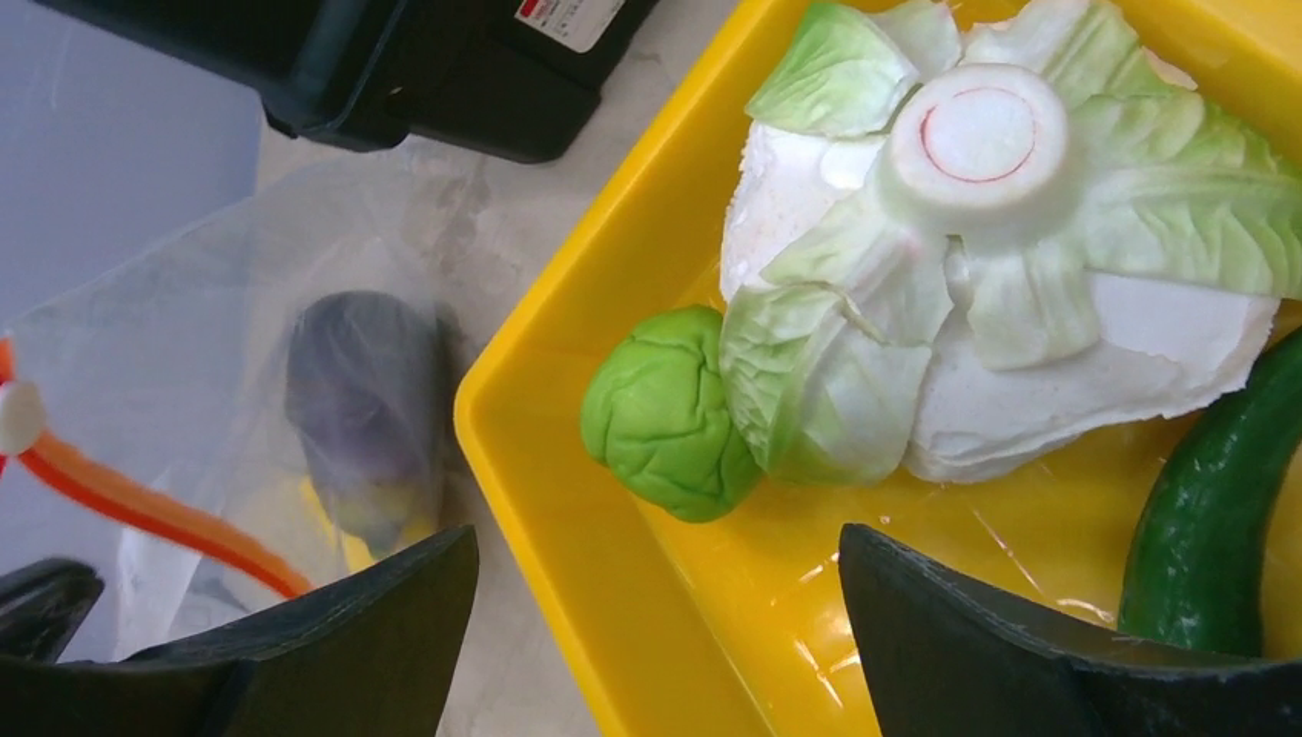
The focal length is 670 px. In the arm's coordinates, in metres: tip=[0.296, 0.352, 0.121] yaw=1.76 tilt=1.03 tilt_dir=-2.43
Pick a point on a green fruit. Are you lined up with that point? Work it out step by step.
Green fruit: at (662, 436)
Going straight down, the gripper lands at: (850, 503)
Offset right in the image ≈ -0.030 m
Offset up in the image ≈ 0.023 m
Image right, in the arm's axes = (cos(yaw), sin(yaw)) = (cos(1.76), sin(1.76)) = (-0.188, 0.982)
Image up, in the arm's axes = (-sin(yaw), cos(yaw)) = (-0.982, -0.188)
Move = offset right × image right + offset up × image up = -0.030 × (-0.188, 0.982) + 0.023 × (-0.982, -0.188) = (-0.017, -0.034) m
Goal = tip + move = (0.296, 0.352) + (-0.017, -0.034) = (0.279, 0.318) m
Distance to move = √((-0.017)² + (-0.034)²) = 0.038 m
Lined up (within 0.02 m)? 0.038 ≥ 0.02, so no
